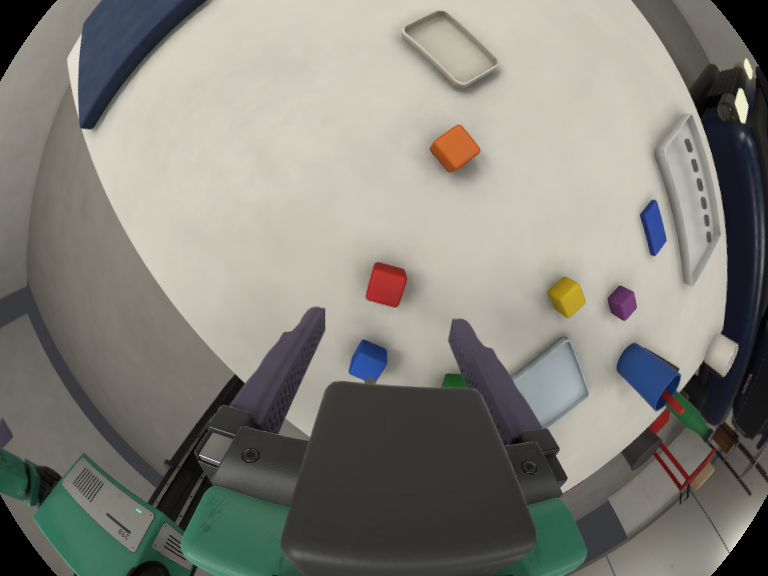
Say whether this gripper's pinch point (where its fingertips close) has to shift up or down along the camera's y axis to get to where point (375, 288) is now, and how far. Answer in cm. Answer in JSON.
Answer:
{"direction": "up", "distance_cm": 2.3}

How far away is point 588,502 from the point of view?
216.5 centimetres

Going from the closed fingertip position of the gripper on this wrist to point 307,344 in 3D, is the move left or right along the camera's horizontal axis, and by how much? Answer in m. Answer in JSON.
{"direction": "left", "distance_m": 0.041}

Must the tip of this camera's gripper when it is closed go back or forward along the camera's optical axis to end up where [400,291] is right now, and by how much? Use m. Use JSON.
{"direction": "forward", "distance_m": 0.065}

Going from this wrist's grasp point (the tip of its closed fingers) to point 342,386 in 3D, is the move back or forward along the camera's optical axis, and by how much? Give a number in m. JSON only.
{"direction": "back", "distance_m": 0.121}

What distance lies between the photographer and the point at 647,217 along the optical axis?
8.51 inches

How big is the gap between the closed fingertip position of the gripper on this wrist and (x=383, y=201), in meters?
0.127

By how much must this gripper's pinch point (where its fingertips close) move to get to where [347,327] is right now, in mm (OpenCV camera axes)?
(-42, 19, 112)

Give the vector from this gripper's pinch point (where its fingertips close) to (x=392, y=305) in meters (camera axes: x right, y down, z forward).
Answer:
(0.005, -0.008, 0.069)

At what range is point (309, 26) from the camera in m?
0.175

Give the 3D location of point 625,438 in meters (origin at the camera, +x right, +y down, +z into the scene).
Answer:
(0.599, 0.373, 0.375)

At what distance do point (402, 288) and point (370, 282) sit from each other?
0.094ft

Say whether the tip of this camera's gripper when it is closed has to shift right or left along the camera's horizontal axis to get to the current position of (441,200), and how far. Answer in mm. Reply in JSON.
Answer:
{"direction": "right", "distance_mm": 52}

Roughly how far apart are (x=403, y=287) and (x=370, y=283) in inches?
1.15

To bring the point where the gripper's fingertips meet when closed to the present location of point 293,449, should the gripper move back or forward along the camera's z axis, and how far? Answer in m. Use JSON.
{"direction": "back", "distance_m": 0.115}

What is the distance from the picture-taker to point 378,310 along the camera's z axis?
272 mm

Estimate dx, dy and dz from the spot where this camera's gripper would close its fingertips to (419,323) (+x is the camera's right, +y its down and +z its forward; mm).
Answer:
(35, 14, 109)

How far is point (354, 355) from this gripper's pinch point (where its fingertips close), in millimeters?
120

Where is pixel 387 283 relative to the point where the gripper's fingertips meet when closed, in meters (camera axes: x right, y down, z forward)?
(0.000, -0.028, 0.063)

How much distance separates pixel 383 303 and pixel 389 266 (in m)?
0.036
